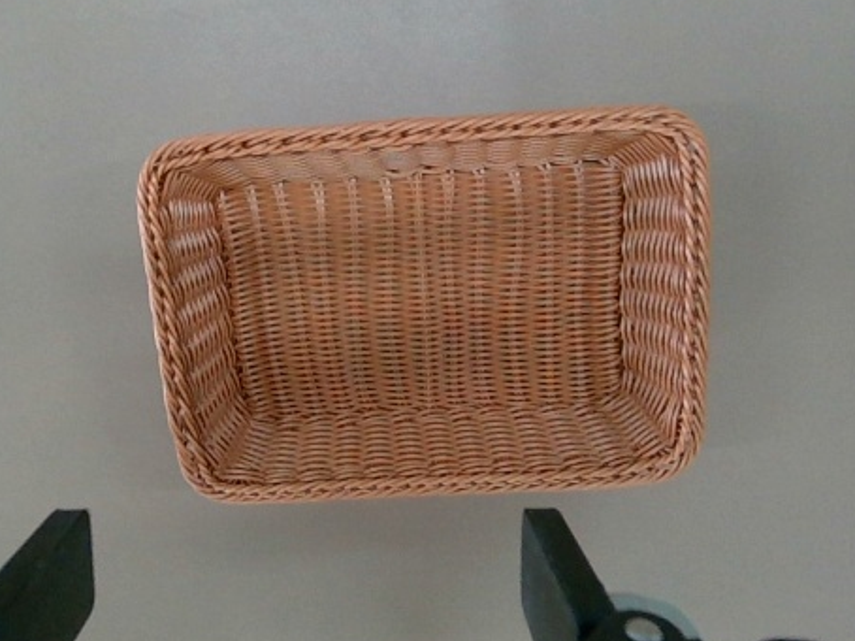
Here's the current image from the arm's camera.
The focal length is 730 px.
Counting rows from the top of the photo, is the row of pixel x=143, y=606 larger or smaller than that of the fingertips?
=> larger
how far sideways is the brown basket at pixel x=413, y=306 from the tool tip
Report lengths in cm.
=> 5.0 centimeters right
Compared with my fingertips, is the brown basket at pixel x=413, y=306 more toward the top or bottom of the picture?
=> top
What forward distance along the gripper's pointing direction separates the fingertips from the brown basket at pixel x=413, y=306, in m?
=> about 0.339 meters
